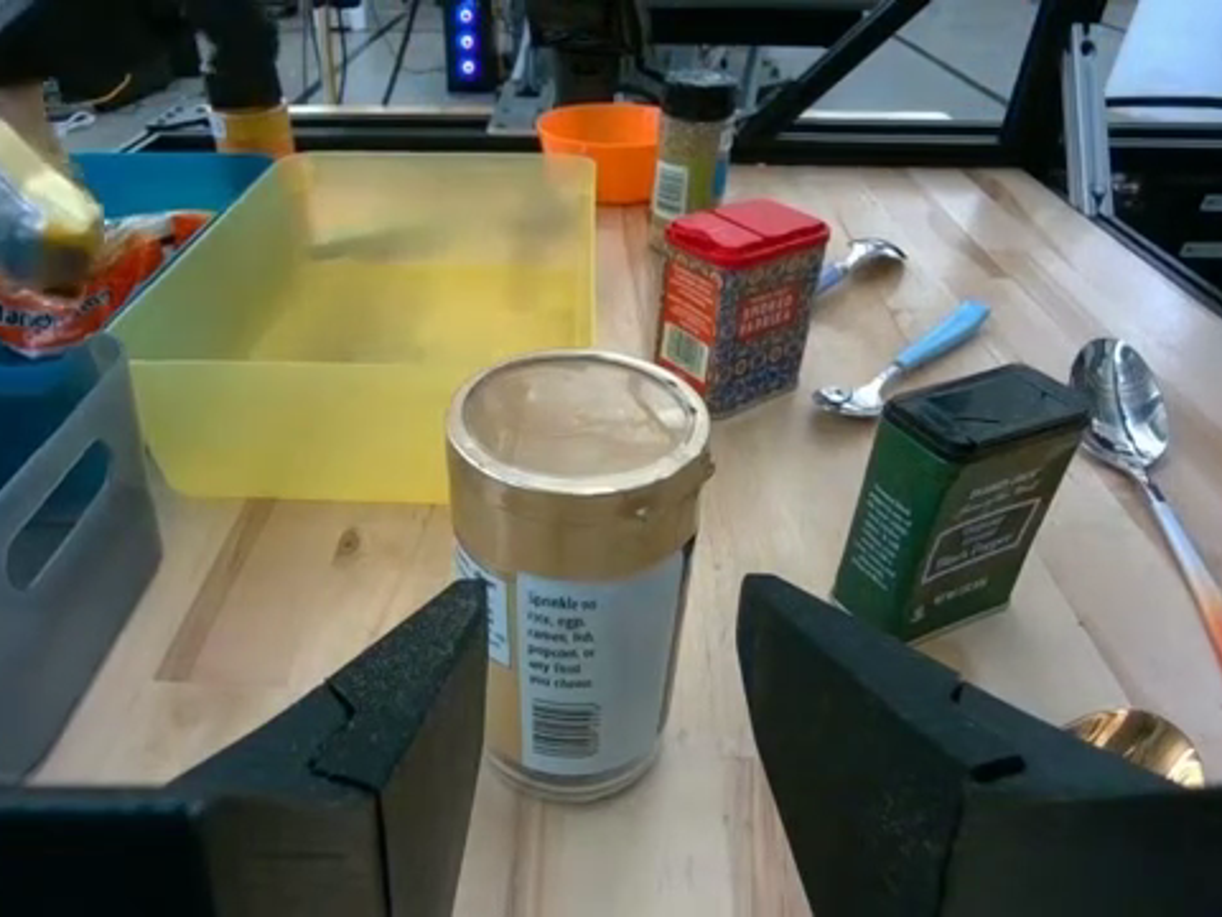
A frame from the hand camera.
Q: Let's figure out how wide the tan-lidded jar near <579, 462> is. I need it in millimeters. No need to be exact. Write numbers in words.
A: Fifty-one millimetres
Q: Tell me how far into the scene the tan-lidded jar near <579, 462> sits, measured from the camera. I need it in millimeters. No need to be exact. Write numbers in words.
A: One hundred seventy-three millimetres
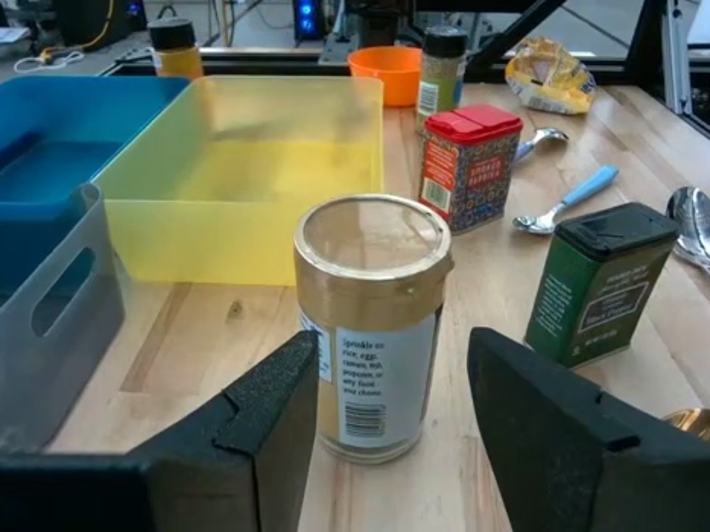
Q: Tell me how far into the scene the tan-lidded jar near <373, 260> sits, measured from the camera. I need it in millimeters. No need to be exact. Write numbers in words.
A: One hundred seventy-three millimetres
